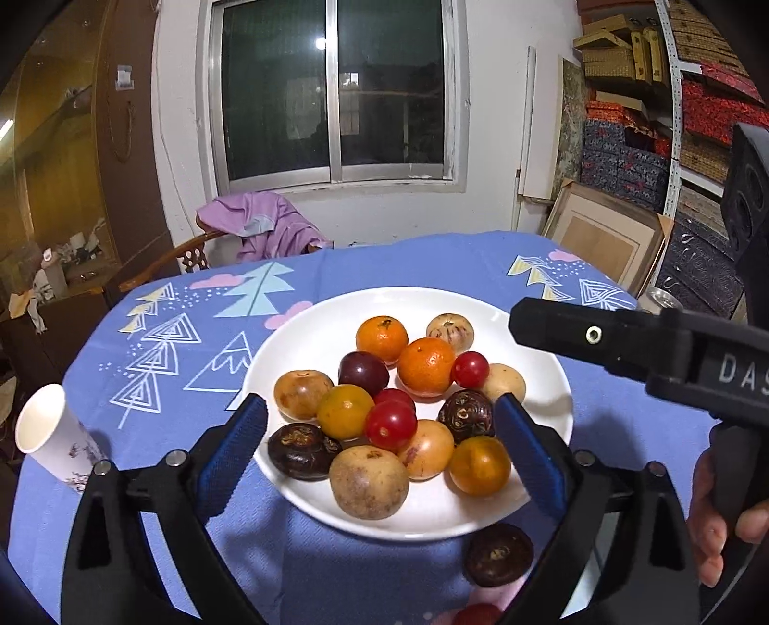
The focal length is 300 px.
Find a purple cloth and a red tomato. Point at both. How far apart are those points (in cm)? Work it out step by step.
Purple cloth: pixel (270, 229), depth ≈ 88.7 cm
Red tomato: pixel (390, 421), depth ≈ 15.5 cm
Offset in the image plane ≈ 49.8 cm
Depth offset = 88.7 − 15.5 = 73.2 cm
Straight-line distance = √(offset in the image plane² + depth offset²) = √(49.8² + 73.2²) = 88.5 cm
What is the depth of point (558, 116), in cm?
101.2
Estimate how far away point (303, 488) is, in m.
0.145
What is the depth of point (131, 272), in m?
0.759
